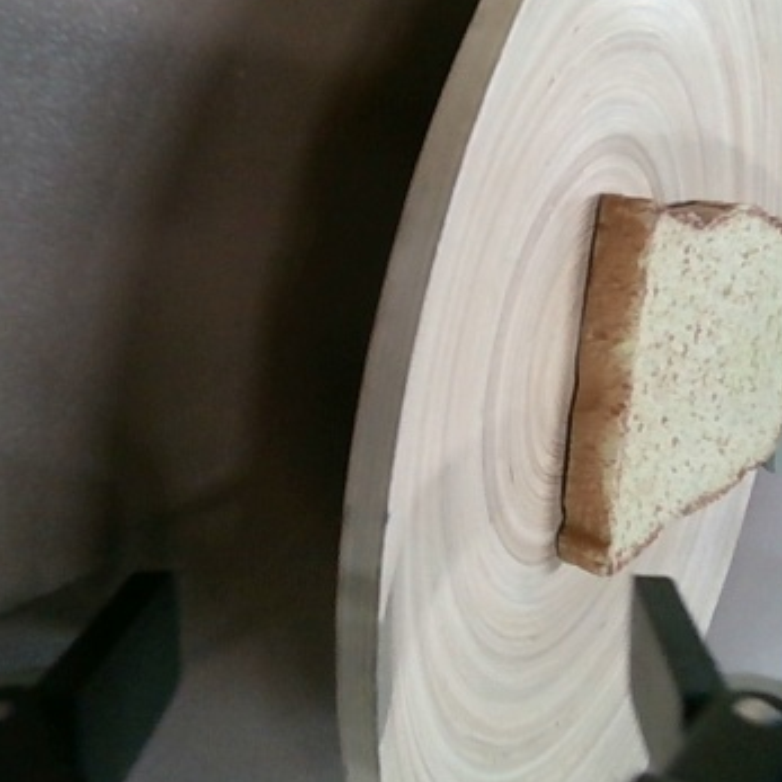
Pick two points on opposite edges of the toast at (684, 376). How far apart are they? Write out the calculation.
True size ≈ 10.5 cm
Edge pixels: (666, 524), (707, 200)
Apparent size = √((707 − 666)² + (524 − 200)²) = 327 px
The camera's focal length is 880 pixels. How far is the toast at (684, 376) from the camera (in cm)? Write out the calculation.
Distance = focal length × true size ÷ apparent size = 880 × 10.5 ÷ 327 = 28.3 cm
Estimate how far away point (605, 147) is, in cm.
24.3
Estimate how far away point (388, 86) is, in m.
0.180
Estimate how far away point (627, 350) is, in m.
0.247
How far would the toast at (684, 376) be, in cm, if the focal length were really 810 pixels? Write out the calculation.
Distance = focal length × true size ÷ apparent size = 810 × 10.5 ÷ 327 = 26.0 cm
